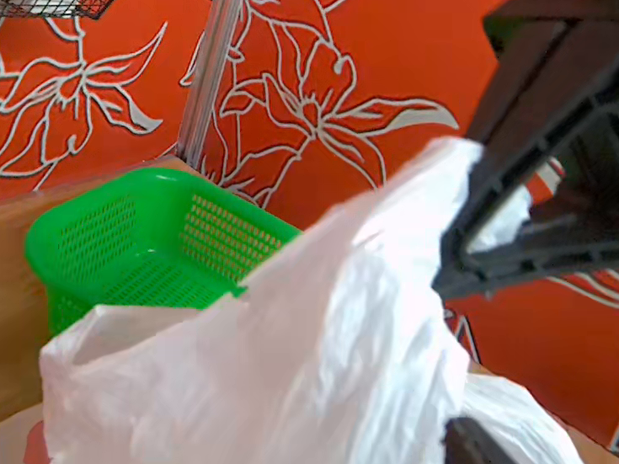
**Question:** From the camera, how far is the surface at (x=617, y=352) in cm? Round it. Format: JSON
**Answer:** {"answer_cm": 76}

**Question:** how about the surface at (x=169, y=188), is it farther than 40 cm from the camera
Format: JSON
**Answer:** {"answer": true}

**Question:** Please tell me the depth of the surface at (x=567, y=7) as seen from the camera. Give it in cm. Round it. Format: JSON
**Answer:** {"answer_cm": 17}

**Question:** Depth check: is the surface at (x=543, y=56) in front of the surface at (x=189, y=72) from the camera's point of view? Format: JSON
**Answer:** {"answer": true}

**Question:** What is the distance between the camera and the surface at (x=29, y=392) in cm? Round it. Format: JSON
**Answer:** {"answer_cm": 48}

